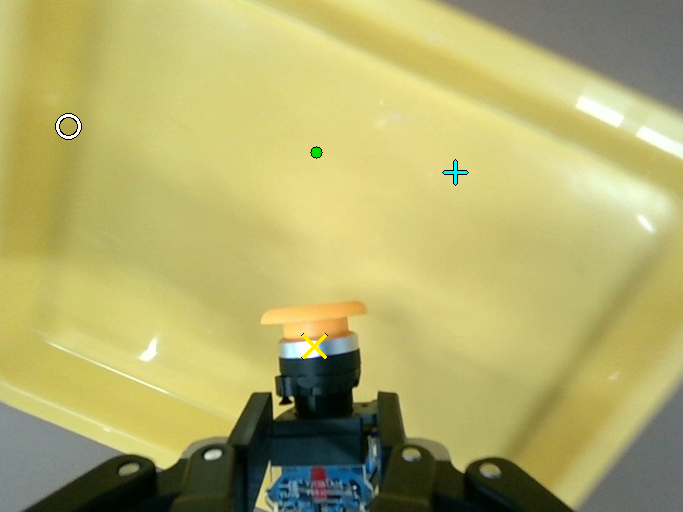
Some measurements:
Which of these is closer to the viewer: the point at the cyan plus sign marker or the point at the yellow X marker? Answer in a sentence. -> Of the point at the cyan plus sign marker and the point at the yellow X marker, the camera is closer to the point at the yellow X marker.
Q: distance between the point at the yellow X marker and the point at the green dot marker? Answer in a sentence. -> A straight line from the point at the yellow X marker to the point at the green dot marker would be 0.101 metres long.
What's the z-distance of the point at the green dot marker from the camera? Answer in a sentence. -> The distance from the camera to the point at the green dot marker is 0.212 metres.
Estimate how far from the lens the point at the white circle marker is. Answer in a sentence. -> The distance between the camera and the point at the white circle marker comes out to 0.221 metres.
